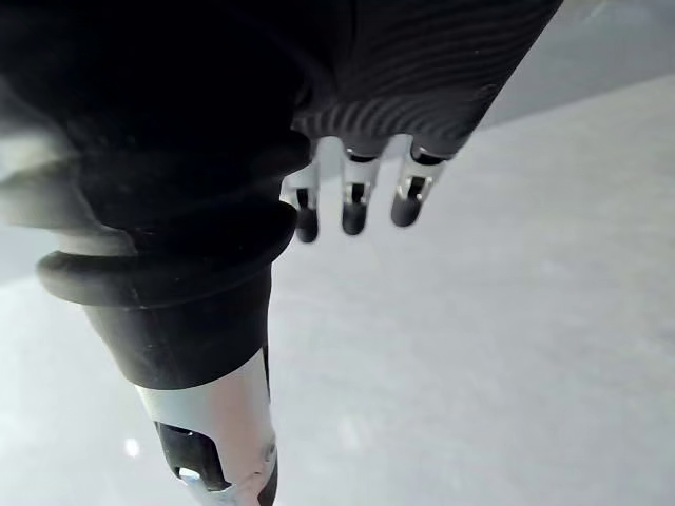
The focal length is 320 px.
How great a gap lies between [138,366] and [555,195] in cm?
50.6

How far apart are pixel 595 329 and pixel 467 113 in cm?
35.5

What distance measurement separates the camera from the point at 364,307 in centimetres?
40.2

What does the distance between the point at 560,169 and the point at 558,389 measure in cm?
30.3

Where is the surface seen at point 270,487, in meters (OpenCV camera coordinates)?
(-0.016, 0.063, 0.090)

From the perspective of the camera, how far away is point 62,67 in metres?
0.036

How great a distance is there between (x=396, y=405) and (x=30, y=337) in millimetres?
633

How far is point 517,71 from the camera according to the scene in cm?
44.2

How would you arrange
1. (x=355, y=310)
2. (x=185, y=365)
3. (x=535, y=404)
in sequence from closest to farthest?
(x=185, y=365), (x=535, y=404), (x=355, y=310)

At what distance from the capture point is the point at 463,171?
47.6 centimetres

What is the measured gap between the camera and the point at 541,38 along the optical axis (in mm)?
409

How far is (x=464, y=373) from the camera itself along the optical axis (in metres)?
0.335

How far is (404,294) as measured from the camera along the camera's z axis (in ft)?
1.309

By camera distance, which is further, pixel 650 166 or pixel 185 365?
pixel 650 166

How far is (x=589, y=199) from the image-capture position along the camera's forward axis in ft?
1.331

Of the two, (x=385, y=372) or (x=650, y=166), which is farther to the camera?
(x=650, y=166)

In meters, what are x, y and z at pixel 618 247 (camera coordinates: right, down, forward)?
(0.340, -0.022, 0.366)

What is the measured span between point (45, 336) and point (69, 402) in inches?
6.00

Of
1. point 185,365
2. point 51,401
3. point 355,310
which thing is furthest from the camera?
point 51,401

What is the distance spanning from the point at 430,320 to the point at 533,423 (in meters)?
0.134

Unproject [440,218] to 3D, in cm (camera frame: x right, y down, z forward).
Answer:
(15.7, -6.6, 44.3)

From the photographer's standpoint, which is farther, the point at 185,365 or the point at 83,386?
the point at 83,386

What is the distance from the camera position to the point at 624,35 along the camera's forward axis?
0.423 metres
